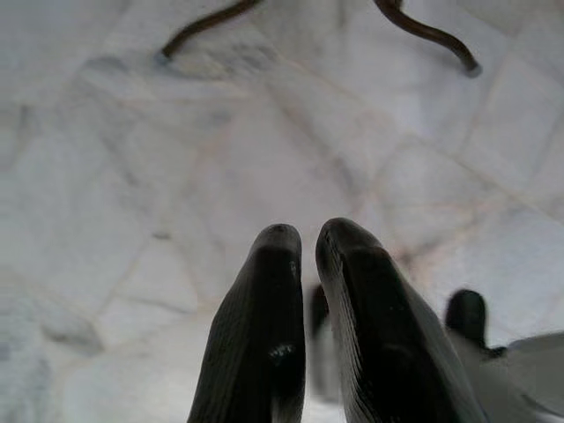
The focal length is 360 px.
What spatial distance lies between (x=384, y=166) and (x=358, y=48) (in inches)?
11.24

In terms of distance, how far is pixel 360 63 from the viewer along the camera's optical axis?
0.781m

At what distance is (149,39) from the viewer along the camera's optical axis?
80.3cm

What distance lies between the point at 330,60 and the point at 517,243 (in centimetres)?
53.2

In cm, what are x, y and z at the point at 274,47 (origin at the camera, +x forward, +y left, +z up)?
(78.0, 2.5, 35.4)

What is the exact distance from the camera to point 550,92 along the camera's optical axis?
782 millimetres

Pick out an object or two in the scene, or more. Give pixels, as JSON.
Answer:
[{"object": "pale marble floor", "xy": [132, 159]}]

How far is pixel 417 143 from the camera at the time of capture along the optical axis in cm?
72.9

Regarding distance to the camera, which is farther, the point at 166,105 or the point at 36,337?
the point at 166,105

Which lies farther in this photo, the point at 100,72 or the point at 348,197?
the point at 100,72

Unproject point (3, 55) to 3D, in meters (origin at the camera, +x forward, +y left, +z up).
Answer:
(0.808, 0.639, 0.348)

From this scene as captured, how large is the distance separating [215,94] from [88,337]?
534 mm

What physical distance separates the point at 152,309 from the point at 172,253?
108 millimetres

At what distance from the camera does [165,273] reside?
66.5 centimetres

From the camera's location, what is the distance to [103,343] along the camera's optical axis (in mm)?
646

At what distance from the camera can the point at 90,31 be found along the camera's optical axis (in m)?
0.813

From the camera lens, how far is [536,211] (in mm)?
697
